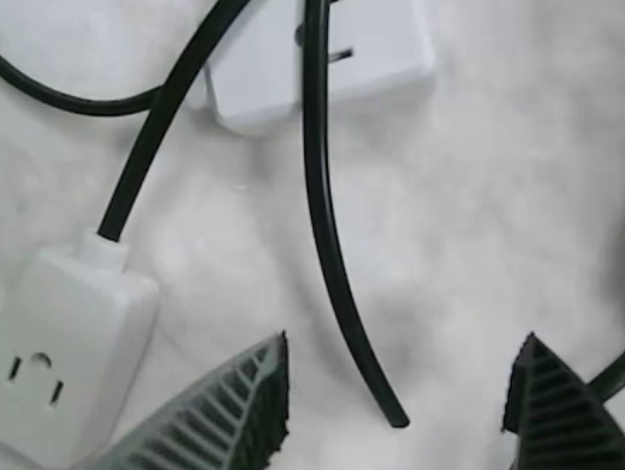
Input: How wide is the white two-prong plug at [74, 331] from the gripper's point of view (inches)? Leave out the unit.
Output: 1.2
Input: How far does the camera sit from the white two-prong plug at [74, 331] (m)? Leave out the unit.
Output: 0.131
